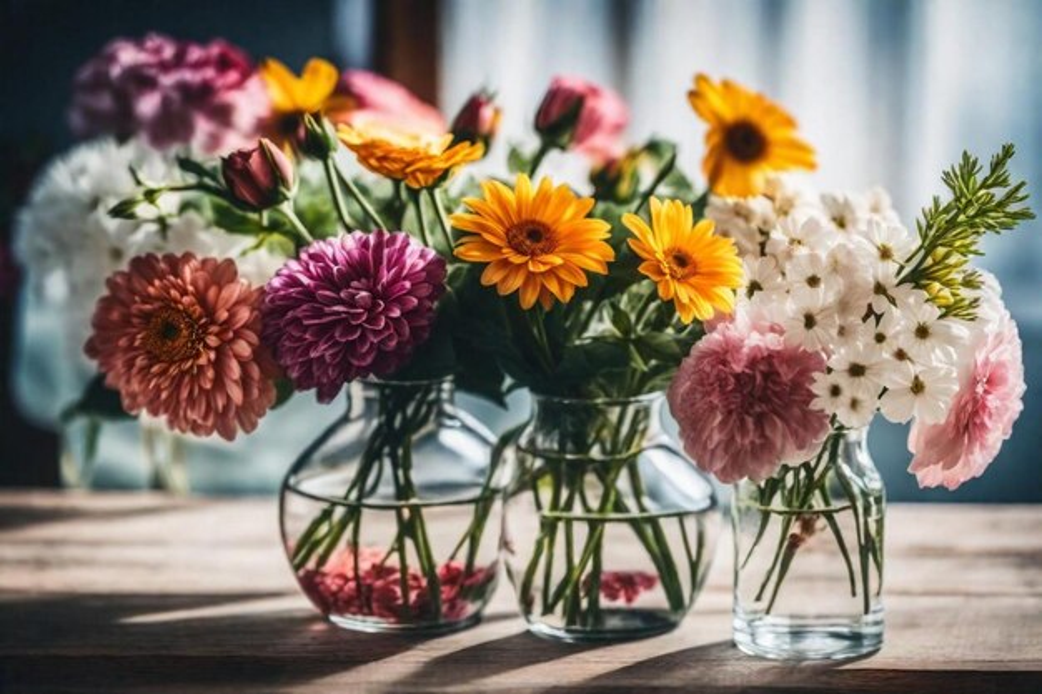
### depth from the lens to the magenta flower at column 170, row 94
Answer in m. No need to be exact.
Approximately 1.4 meters

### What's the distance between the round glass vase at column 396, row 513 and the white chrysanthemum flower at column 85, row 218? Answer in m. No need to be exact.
Approximately 0.3 meters

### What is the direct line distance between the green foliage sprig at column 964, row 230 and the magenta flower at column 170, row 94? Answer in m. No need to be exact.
Approximately 0.5 meters

